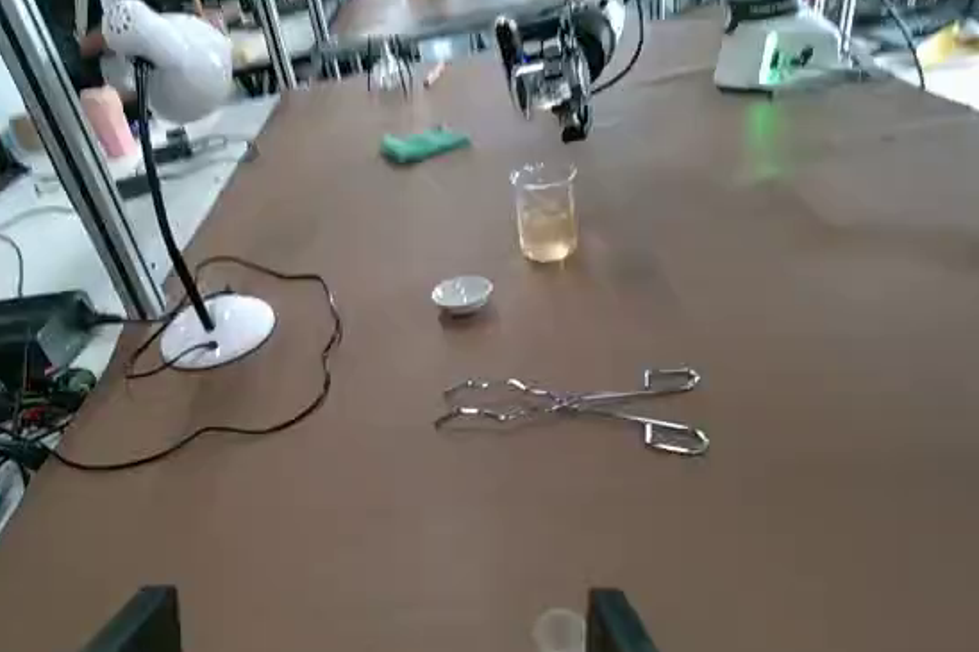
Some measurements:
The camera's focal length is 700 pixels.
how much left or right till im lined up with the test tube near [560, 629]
Right: 8.9 cm

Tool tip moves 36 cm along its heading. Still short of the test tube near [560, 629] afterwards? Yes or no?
No

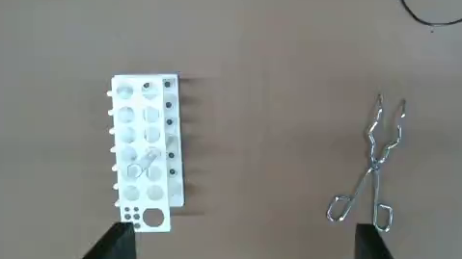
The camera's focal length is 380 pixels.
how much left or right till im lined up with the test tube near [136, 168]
Left: 18.0 cm

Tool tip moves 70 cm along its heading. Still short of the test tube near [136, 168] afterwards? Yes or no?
No

